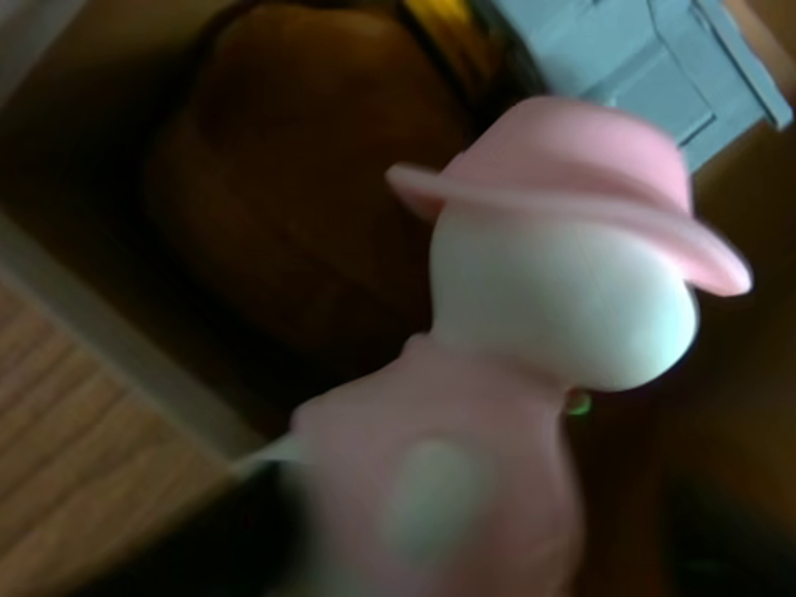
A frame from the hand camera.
1. Reading the picture downward from its upper edge, which comes last, the pink-and-white toy at (574,251) or the brown plush toy at (324,101)?
the pink-and-white toy
2. If the pink-and-white toy at (574,251) stays put and the brown plush toy at (324,101) is nudged so they touch, which way is the brown plush toy at (324,101) nudged, left or right, as the camera sees it?
right
3. If something is placed just left of the pink-and-white toy at (574,251) in the picture, is it on the side of the pink-and-white toy at (574,251) that faces the brown plush toy at (324,101)?
yes
4. Rejecting the object shown lower in the frame, which of the pink-and-white toy at (574,251) or the brown plush toy at (324,101) would be chosen?
the brown plush toy
